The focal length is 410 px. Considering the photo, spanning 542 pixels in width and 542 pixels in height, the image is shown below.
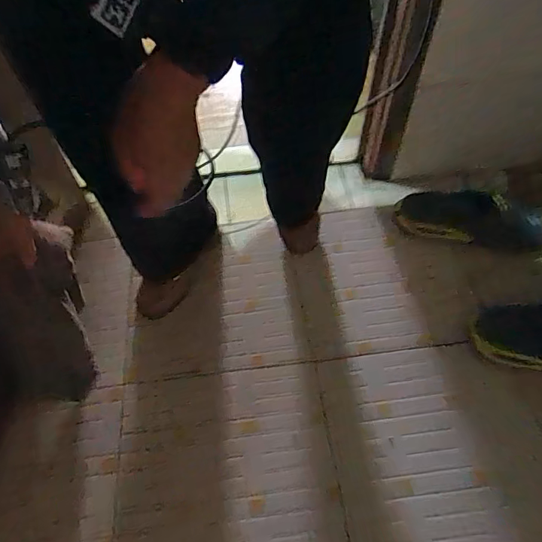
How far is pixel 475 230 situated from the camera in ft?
2.492

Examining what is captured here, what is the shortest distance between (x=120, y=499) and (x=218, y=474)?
12.9 centimetres

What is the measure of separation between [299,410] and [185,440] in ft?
0.550

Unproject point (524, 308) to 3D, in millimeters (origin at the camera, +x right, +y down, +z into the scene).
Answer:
(429, 65, 711)

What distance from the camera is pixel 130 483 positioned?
54.1cm

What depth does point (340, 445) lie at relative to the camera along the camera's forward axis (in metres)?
0.565

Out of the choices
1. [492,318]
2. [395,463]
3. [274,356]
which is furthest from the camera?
[492,318]

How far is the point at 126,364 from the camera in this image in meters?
0.626

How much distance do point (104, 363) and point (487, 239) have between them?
68.6 centimetres

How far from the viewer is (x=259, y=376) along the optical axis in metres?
0.621

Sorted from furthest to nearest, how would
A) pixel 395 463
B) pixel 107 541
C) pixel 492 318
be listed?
pixel 492 318 > pixel 395 463 > pixel 107 541

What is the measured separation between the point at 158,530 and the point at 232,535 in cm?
9.3

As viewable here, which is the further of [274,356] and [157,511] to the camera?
[274,356]

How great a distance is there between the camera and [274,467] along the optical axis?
54.8 centimetres

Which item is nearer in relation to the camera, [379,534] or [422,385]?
[379,534]

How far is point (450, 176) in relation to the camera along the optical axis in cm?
78.0

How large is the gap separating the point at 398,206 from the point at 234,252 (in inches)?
12.28

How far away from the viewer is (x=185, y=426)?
0.588m

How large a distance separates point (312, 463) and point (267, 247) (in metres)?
0.361

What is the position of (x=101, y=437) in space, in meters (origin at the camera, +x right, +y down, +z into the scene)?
(-0.237, 0.233, 0.565)

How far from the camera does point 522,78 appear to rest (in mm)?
682

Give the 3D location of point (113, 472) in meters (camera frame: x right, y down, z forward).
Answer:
(-0.212, 0.272, 0.544)

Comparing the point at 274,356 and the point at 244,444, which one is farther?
the point at 274,356
